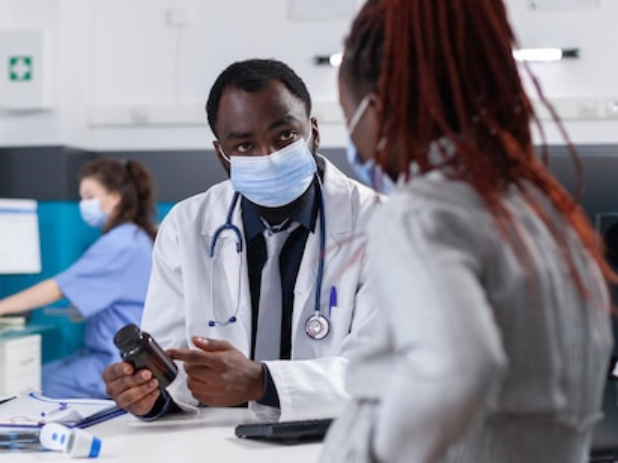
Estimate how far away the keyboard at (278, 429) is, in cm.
159.8
